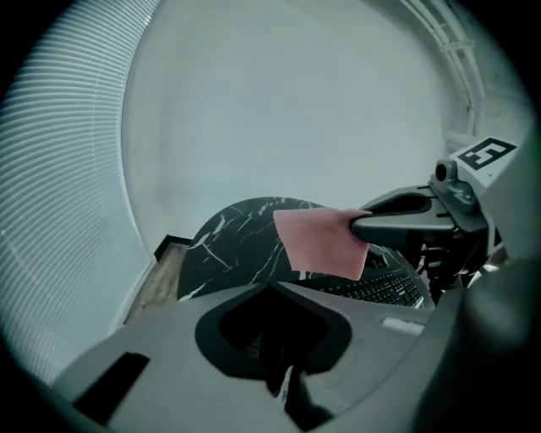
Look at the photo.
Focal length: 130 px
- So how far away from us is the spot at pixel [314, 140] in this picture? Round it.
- approx. 28 inches
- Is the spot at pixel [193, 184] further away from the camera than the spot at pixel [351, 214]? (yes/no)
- yes
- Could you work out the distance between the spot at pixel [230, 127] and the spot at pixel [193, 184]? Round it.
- approx. 18 inches
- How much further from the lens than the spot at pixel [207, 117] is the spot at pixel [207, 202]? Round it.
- approx. 11 inches
